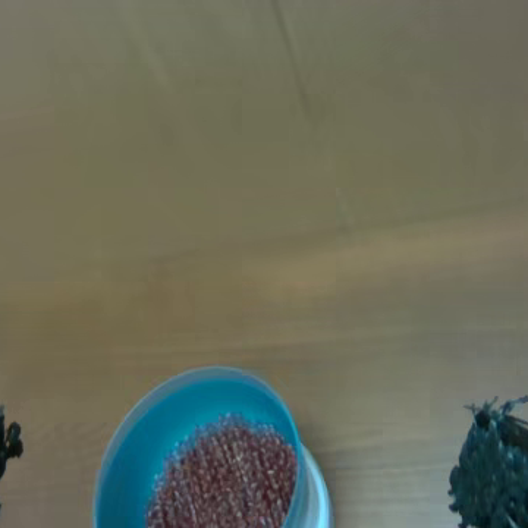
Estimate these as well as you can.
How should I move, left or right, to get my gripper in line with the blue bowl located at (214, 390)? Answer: left
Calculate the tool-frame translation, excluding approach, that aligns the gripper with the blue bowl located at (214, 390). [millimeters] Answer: left by 21 millimetres; down by 197 millimetres
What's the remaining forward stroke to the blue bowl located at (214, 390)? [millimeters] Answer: approximately 251 millimetres
